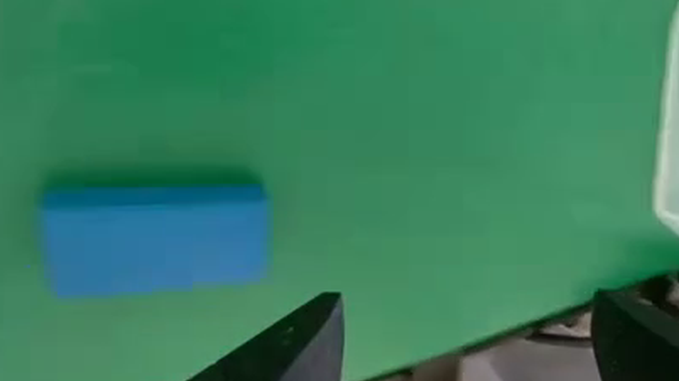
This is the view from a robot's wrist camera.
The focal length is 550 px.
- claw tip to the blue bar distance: 110 millimeters.
